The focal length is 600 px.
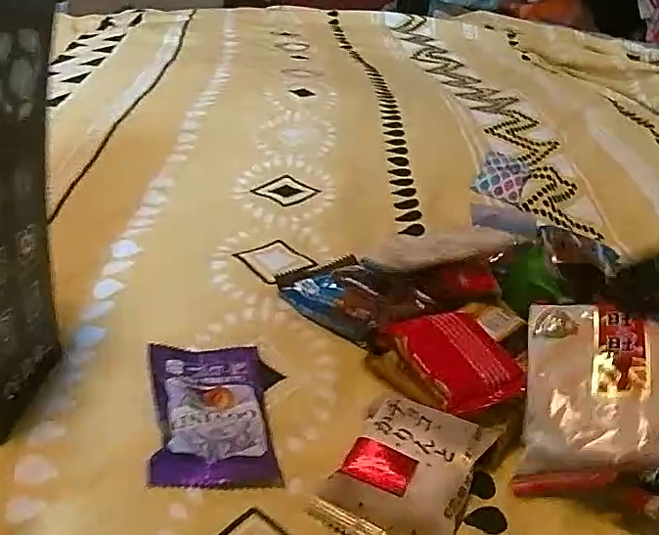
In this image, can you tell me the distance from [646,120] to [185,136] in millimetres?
568

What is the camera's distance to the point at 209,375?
26.6 centimetres

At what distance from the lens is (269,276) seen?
0.341m

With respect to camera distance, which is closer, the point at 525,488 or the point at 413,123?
the point at 525,488

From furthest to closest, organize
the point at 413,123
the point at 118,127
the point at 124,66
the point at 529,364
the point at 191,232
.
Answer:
the point at 124,66 → the point at 413,123 → the point at 118,127 → the point at 191,232 → the point at 529,364

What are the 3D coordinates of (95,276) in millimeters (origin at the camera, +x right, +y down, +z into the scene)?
(-136, -1, 331)

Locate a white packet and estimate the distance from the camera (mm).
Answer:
(403, 479), 216 mm

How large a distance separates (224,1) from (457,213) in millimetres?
1272

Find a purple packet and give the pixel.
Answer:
(212, 418)

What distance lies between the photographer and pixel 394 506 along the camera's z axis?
21.2cm

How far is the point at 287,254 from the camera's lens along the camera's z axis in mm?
364

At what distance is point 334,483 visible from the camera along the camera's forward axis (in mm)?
221

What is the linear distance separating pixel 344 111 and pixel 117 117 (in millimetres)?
222

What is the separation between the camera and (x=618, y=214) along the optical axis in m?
0.471

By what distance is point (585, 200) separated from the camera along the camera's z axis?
48.8 centimetres

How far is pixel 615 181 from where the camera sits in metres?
0.527

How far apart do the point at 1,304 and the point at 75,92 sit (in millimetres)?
463

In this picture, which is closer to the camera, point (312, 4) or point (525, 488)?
point (525, 488)

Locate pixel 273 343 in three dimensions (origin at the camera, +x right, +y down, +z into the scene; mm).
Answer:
(-28, 36, 293)
